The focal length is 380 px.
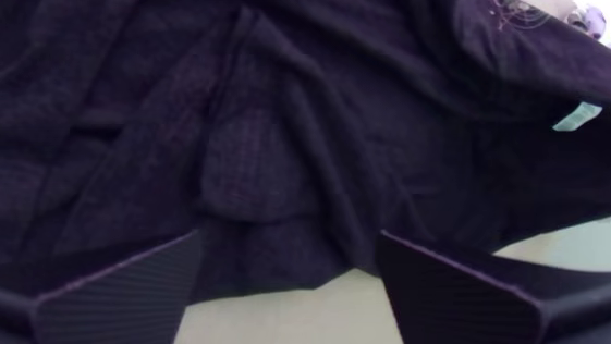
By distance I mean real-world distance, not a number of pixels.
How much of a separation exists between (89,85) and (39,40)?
3.1 cm

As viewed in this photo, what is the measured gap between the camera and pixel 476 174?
1.122 feet

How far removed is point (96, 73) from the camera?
0.145m

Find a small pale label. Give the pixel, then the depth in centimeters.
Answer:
(577, 115), 25.1 centimeters

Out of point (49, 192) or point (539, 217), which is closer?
point (49, 192)

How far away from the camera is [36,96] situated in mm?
127

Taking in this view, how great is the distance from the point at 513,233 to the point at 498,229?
0.063 feet

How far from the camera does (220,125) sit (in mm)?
182

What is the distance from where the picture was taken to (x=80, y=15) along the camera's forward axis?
0.404 feet

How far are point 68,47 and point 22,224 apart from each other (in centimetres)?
8.5

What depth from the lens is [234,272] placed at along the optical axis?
20.8 cm

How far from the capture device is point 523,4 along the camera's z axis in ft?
0.831

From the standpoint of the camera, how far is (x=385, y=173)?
0.838ft

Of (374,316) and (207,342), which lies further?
(374,316)

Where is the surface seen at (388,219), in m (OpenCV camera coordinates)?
(0.059, 0.034, 0.263)

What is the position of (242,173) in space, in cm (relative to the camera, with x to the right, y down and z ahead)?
(-3.3, 0.1, 19.6)

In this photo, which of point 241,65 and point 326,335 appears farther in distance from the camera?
point 326,335

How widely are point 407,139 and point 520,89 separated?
0.103m
